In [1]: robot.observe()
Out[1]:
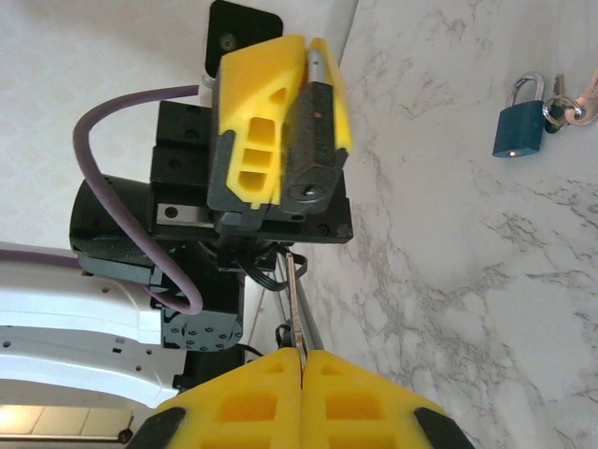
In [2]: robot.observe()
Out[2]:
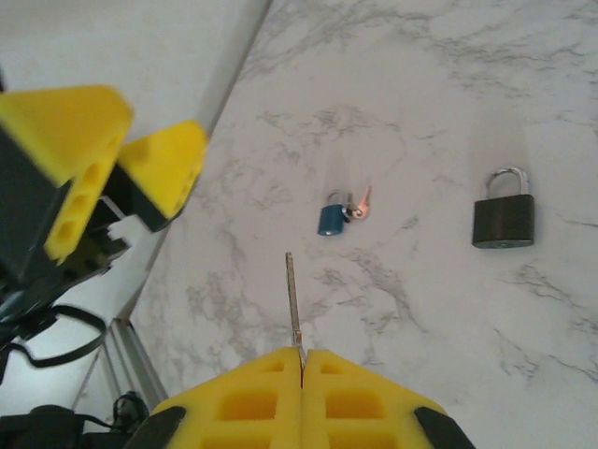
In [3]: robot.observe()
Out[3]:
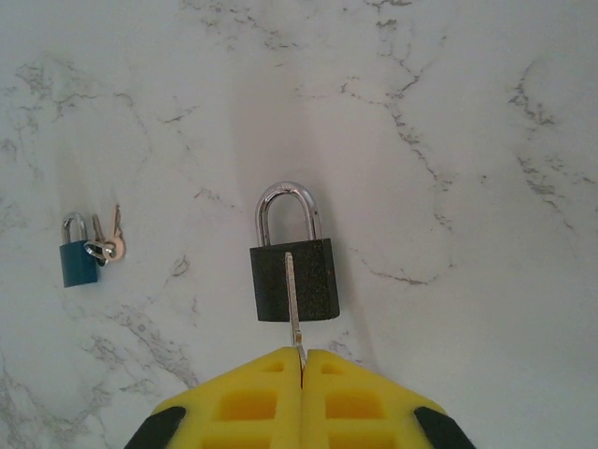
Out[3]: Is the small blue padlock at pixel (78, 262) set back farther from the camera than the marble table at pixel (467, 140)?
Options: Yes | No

Yes

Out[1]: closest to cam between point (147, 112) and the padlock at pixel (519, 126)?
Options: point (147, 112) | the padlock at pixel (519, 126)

the padlock at pixel (519, 126)

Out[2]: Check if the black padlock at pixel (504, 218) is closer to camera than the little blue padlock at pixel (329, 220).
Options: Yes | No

Yes

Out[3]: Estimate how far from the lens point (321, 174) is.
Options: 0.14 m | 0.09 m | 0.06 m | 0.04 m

0.14 m

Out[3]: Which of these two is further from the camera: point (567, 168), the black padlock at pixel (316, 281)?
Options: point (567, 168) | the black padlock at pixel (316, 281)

the black padlock at pixel (316, 281)

